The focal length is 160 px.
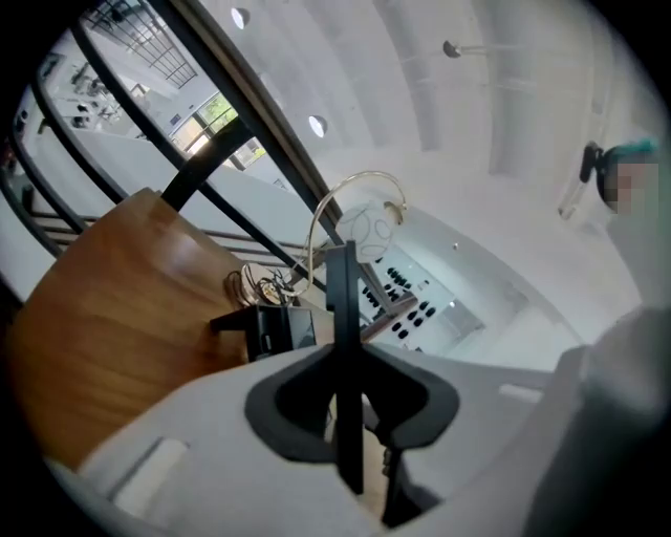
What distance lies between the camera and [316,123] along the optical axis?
297.4 cm

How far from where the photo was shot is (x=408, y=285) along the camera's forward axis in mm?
4132

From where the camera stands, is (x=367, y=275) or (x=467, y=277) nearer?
(x=367, y=275)

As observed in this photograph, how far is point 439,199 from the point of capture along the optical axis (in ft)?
7.094

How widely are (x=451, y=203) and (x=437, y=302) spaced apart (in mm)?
2628

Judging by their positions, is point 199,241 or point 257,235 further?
point 257,235

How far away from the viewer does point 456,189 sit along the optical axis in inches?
82.28

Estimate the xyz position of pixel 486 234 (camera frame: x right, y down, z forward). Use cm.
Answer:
(185.1, -42.7, 157.3)

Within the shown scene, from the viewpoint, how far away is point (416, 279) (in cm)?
409.9

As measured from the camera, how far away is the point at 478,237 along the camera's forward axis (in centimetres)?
161.8

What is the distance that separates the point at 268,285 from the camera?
334mm

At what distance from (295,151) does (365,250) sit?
326mm

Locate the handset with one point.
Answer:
(342, 314)

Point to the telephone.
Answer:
[264,330]

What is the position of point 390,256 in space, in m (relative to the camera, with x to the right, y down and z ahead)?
(1.535, -0.359, 4.810)

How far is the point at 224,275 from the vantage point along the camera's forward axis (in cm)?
27.7

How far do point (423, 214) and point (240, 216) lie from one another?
2661 millimetres

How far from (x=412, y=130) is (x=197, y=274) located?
4389mm

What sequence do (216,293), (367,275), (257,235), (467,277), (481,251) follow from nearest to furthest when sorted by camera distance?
(216,293) → (257,235) → (367,275) → (481,251) → (467,277)
